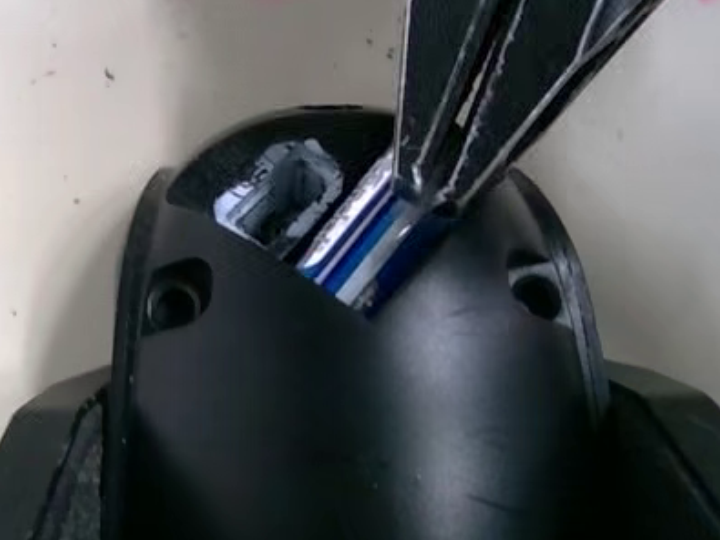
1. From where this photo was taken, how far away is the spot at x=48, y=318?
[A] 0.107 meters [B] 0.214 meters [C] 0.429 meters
[A]
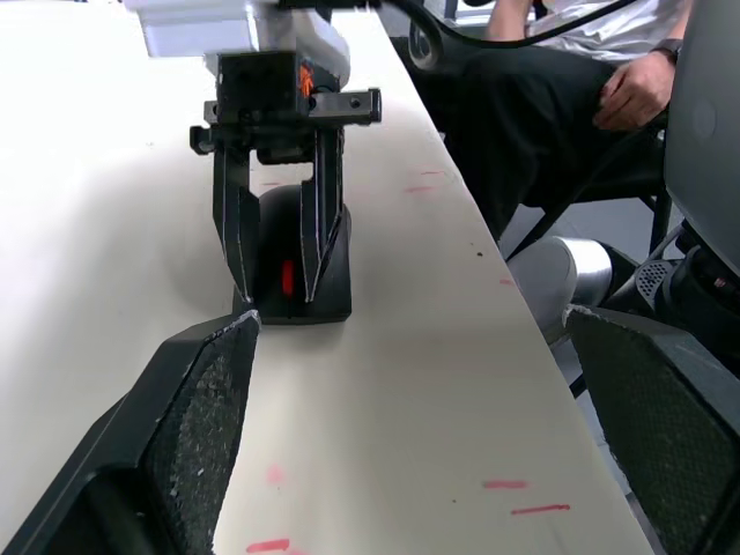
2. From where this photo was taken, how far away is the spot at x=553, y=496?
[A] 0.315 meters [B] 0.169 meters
[B]
